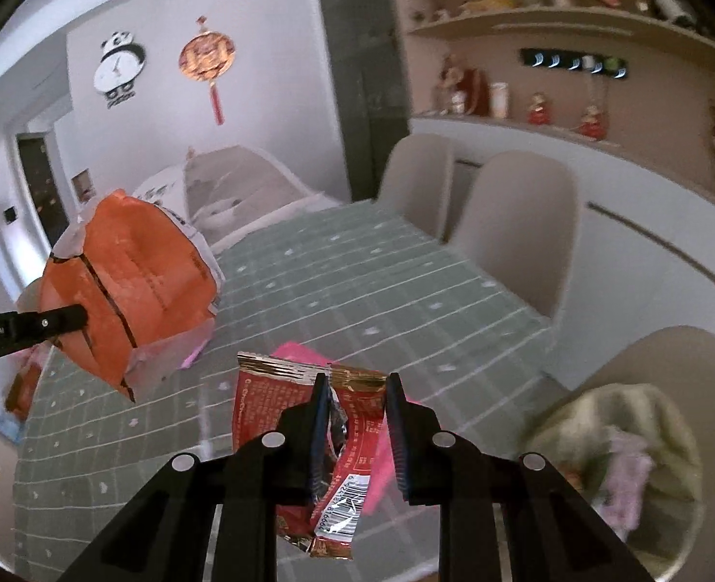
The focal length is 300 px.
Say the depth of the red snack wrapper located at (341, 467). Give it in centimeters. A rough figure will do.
About 11 cm from the camera.
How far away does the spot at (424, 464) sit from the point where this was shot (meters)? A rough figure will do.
0.07 m, roughly.
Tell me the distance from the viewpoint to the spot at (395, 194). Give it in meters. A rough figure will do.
The depth is 1.24 m.
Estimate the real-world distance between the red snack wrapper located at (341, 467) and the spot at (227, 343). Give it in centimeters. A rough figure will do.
33 cm or so.
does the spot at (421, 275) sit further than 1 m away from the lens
no
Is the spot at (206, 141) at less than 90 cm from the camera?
no
